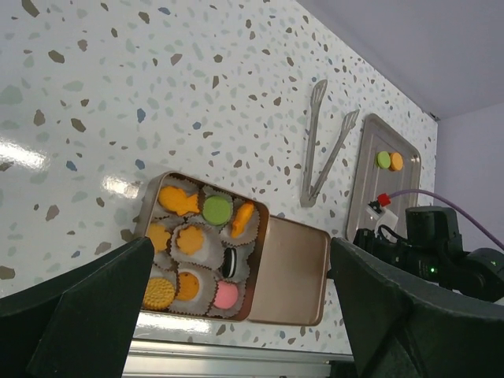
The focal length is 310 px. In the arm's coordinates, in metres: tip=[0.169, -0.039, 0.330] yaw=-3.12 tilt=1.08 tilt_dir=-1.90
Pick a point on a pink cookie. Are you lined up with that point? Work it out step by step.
Pink cookie: pixel (226, 297)
Going straight down, the gripper lands at: (117, 235)
Gap right in the image ≈ 0.160 m
Gap up in the image ≈ -0.093 m
Image right, in the arm's axes = (cos(yaw), sin(yaw)) = (cos(-3.12), sin(-3.12)) = (-1.000, -0.022)
Image up, in the arm's axes = (-sin(yaw), cos(yaw)) = (0.022, -1.000)
Move = gap right × image right + gap up × image up = 0.160 × (-1.000, -0.022) + (-0.093) × (0.022, -1.000) = (-0.162, 0.089) m
New position = tip + move = (0.169, -0.039) + (-0.162, 0.089) = (0.007, 0.050) m
Distance to move = √((-0.162)² + 0.089²) = 0.185 m
Lined up (within 0.02 m)? 0.185 ≥ 0.02, so no
